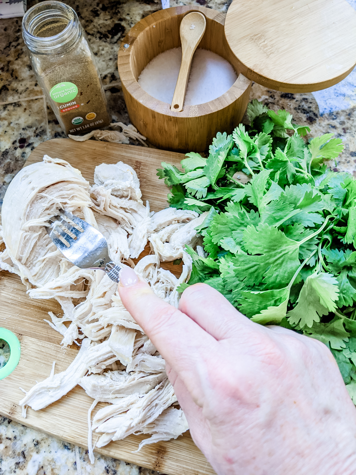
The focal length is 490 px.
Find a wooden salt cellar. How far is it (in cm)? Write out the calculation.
Position in the image: (157, 111)
Edges: (153, 14), (203, 149)
Size in pixels = √((203 − 153)² + (149 − 14)²) = 144 px
Actual size ≈ 11.5 cm
Distance from the camera = focal length × actual size / size in pixels = 490 × 11.5 / 144 = 39.1 cm
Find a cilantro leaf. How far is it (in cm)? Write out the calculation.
Position in the image: (267, 257)
Edges: (232, 261), (298, 253)
Size in pixels = √((298 − 232)² + (261 − 253)²) = 66 px
Actual size ≈ 4.1 cm
Distance from the camera = focal length × actual size / size in pixels = 490 × 4.1 / 66 = 30.4 cm
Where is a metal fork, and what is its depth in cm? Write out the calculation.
Position in the image: (82, 243)
Edges: (52, 217), (119, 279)
Size in pixels = √((119 − 52)² + (279 − 217)²) = 91 px
Actual size ≈ 6.5 cm
Distance from the camera = focal length × actual size / size in pixels = 490 × 6.5 / 91 = 35.0 cm
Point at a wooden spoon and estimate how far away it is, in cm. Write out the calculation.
Position in the image: (188, 49)
Edges: (176, 111), (196, 11)
Size in pixels = √((196 − 176)² + (111 − 11)²) = 102 px
Actual size ≈ 8.3 cm
Distance from the camera = focal length × actual size / size in pixels = 490 × 8.3 / 102 = 39.9 cm
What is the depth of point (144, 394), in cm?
34.3
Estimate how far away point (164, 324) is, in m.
0.27
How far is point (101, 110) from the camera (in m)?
0.41
